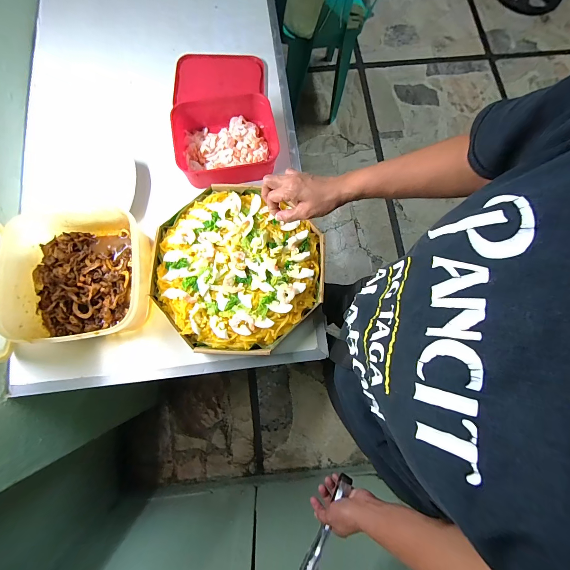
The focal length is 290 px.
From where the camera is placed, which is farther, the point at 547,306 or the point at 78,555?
the point at 78,555

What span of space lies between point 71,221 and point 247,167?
0.326m

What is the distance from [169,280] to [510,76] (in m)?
2.007

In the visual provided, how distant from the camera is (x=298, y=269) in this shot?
1.675ft

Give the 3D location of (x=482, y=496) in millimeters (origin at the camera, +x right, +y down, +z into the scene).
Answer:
(107, 116, 169)

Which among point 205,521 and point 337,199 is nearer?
point 337,199

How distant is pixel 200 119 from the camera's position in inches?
22.84

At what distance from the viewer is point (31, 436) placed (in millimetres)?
507

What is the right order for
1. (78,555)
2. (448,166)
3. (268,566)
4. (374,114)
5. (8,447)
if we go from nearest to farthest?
(448,166), (8,447), (268,566), (78,555), (374,114)

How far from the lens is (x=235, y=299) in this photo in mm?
493

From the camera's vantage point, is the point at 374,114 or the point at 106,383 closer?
the point at 106,383

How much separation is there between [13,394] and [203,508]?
739mm

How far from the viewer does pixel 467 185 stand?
1.225 ft

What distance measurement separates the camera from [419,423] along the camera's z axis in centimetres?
21.0

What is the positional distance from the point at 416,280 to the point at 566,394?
0.371 feet

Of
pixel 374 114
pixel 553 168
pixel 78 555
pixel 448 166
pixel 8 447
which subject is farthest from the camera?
pixel 374 114

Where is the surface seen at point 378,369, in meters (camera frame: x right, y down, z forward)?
(0.081, 0.074, 0.263)

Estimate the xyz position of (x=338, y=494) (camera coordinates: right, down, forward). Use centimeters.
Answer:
(9.0, 36.1, 51.8)

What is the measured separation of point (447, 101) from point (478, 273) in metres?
1.720

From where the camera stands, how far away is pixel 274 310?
49.0cm

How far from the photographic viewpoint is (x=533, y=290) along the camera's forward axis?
0.179 meters

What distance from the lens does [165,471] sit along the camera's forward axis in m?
1.121

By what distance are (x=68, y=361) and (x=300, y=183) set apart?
49.8 cm
